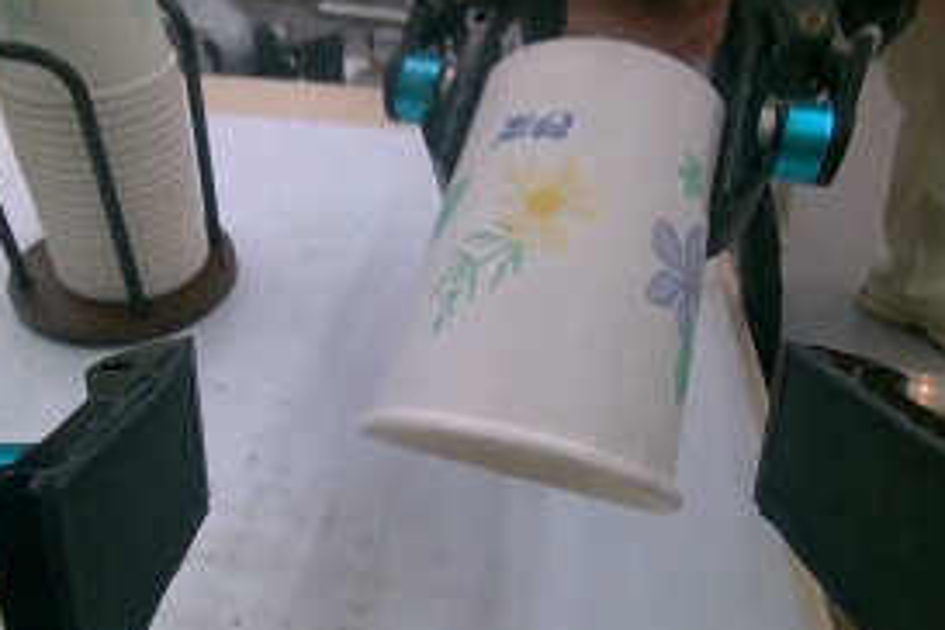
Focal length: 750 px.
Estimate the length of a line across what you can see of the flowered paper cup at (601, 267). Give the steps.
Real span: about 5.1 cm
Edges: (438, 224), (699, 293)
Span in the image = sqrt((699 - 438)^2 + (293 - 224)^2) = 270 px
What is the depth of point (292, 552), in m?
0.261
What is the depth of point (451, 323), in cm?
13.2
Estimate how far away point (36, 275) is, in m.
0.362
